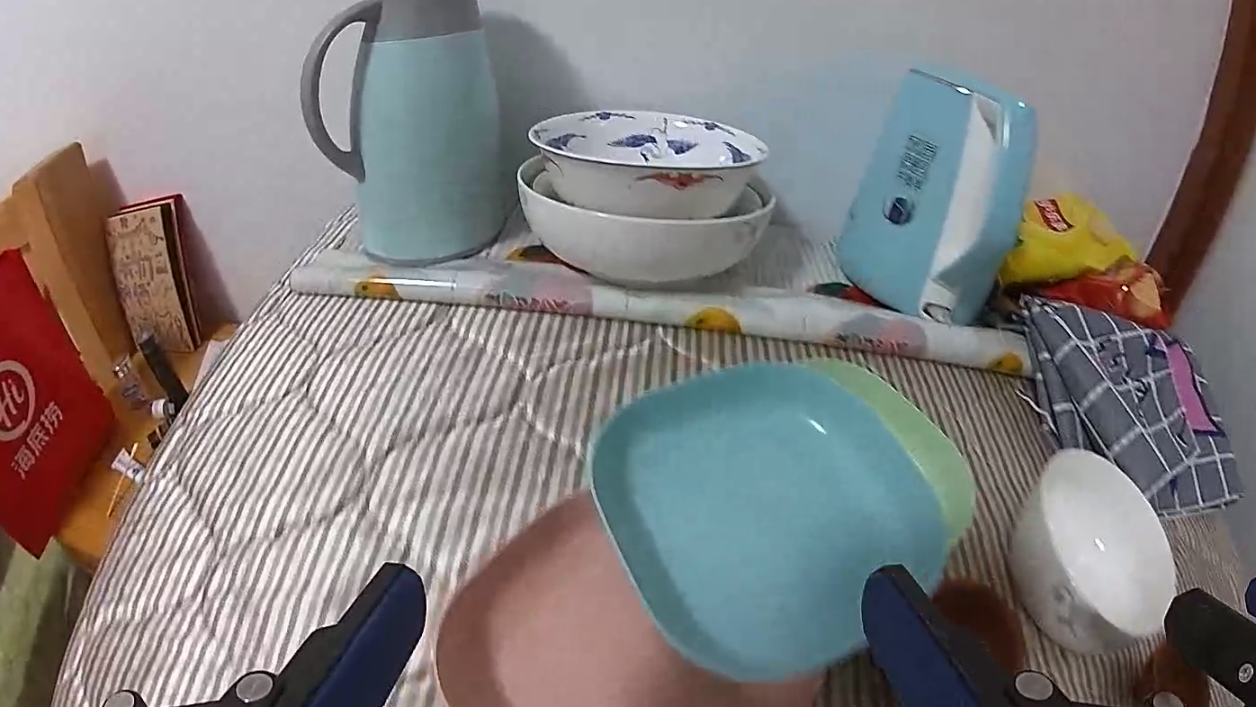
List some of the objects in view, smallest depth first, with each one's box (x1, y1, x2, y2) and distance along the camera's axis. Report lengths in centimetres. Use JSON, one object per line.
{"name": "blue square plate", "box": [589, 364, 946, 682], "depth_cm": 24.3}
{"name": "green plate", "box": [804, 359, 975, 549], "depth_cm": 29.3}
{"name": "white bowl", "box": [528, 111, 768, 219], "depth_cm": 31.1}
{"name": "white bowl", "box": [517, 157, 776, 286], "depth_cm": 34.2}
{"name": "yellow chip bag", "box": [999, 194, 1135, 286], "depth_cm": 40.3}

